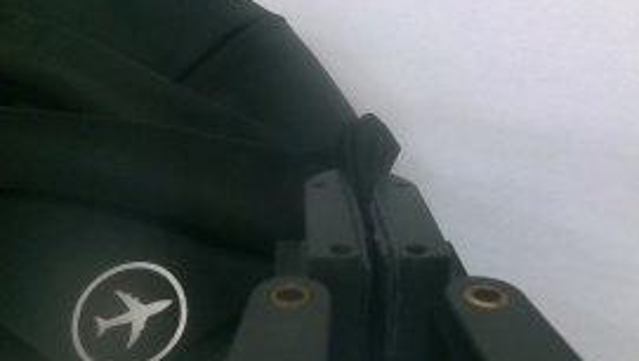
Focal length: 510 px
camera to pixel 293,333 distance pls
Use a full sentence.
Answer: The camera is separated from pixel 293,333 by 0.062 m.
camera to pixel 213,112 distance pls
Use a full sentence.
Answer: The camera is separated from pixel 213,112 by 0.157 m.
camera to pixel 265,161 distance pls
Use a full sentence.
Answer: The camera is separated from pixel 265,161 by 0.140 m.
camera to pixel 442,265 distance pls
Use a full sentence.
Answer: The camera is separated from pixel 442,265 by 0.077 m.
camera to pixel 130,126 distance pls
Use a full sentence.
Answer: The camera is separated from pixel 130,126 by 0.144 m.
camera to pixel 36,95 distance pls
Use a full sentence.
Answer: The camera is separated from pixel 36,95 by 0.164 m.
